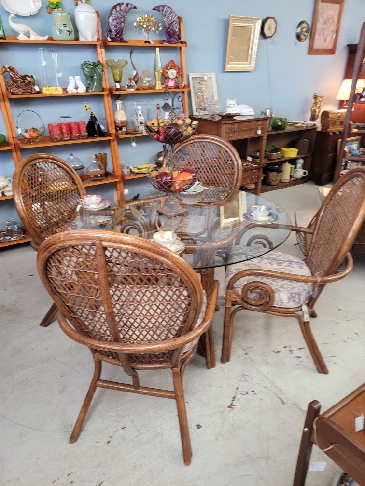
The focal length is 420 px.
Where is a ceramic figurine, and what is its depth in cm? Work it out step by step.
Location: (24, 31)
Opposite edges: (8, 21), (46, 40)
Apparent size = √((46 − 8)² + (40 − 21)²) = 42 px
True size ≈ 25.7 cm
Distance = focal length × true size ÷ apparent size = 420 × 25.7 ÷ 42 = 257.0 cm
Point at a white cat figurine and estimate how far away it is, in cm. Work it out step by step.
Location: (238, 108)
Opposite edges: (226, 104), (254, 113)
Apparent size = √((254 − 226)² + (113 − 104)²) = 29 px
True size ≈ 25.7 cm
Distance = focal length × true size ÷ apparent size = 420 × 25.7 ÷ 29 = 372.2 cm
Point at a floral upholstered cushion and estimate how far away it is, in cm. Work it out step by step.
Location: (274, 264)
Opposite edges: (230, 257), (312, 291)
Apparent size = √((312 − 230)² + (291 − 257)²) = 89 px
True size ≈ 39.1 cm
Distance = focal length × true size ÷ apparent size = 420 × 39.1 ÷ 89 = 184.5 cm
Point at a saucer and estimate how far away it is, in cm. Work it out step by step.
Location: (261, 219)
Opposite edges: (245, 217), (277, 218)
Apparent size = √((277 − 245)² + (218 − 217)²) = 32 px
True size ≈ 15.2 cm
Distance = focal length × true size ÷ apparent size = 420 × 15.2 ÷ 32 = 199.5 cm
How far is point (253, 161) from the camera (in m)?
3.899
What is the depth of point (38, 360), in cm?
198.0
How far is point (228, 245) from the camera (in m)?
1.827
